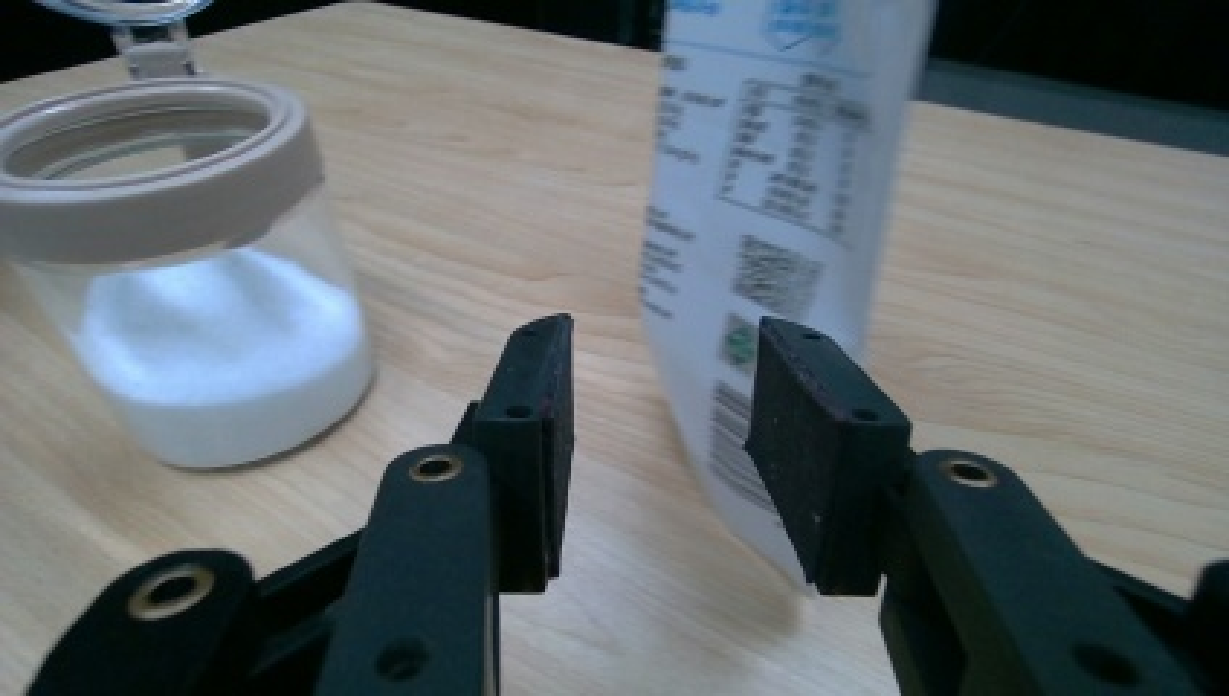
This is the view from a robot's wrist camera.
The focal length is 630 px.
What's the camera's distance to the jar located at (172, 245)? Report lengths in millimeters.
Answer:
144 mm
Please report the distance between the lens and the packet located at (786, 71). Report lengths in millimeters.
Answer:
131 mm
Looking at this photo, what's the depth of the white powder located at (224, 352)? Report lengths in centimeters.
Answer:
16.8 cm
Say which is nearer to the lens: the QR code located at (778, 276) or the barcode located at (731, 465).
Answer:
the QR code
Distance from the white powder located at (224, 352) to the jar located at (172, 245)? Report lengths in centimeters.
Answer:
3.5 cm
